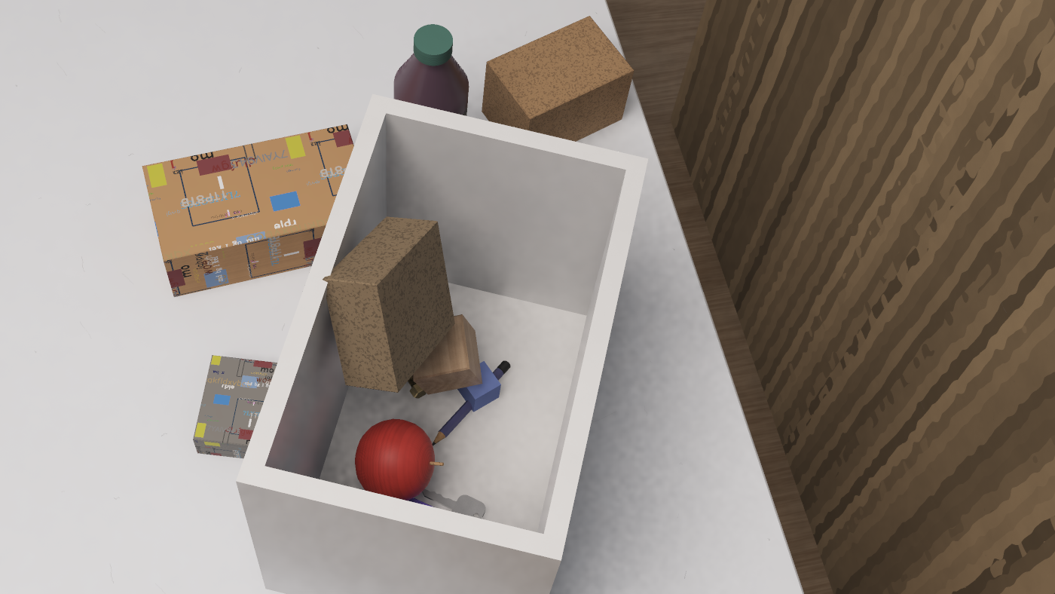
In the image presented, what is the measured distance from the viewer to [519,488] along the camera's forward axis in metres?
1.051

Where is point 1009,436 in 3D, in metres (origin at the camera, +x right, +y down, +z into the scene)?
(0.492, 0.142, 1.377)

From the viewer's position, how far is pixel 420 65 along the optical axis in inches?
40.98

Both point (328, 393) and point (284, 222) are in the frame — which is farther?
point (284, 222)

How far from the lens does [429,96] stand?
1.054 meters

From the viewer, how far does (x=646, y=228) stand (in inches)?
46.48

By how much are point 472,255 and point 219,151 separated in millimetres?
226

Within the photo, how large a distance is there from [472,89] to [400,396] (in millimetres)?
317

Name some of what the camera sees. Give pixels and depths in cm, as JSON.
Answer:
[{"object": "cube", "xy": [451, 361], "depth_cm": 102.3}, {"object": "box", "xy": [389, 303], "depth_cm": 88.0}]

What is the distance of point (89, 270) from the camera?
111.3 cm

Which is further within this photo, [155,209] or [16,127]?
[16,127]

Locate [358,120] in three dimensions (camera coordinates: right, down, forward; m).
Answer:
(-0.152, -0.158, 1.209)

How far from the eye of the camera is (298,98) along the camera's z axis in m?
1.215

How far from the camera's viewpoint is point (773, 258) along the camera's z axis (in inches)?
76.14

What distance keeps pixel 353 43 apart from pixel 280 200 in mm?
228

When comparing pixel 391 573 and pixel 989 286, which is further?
pixel 989 286

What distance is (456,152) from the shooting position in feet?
3.176

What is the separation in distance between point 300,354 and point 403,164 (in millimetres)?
205
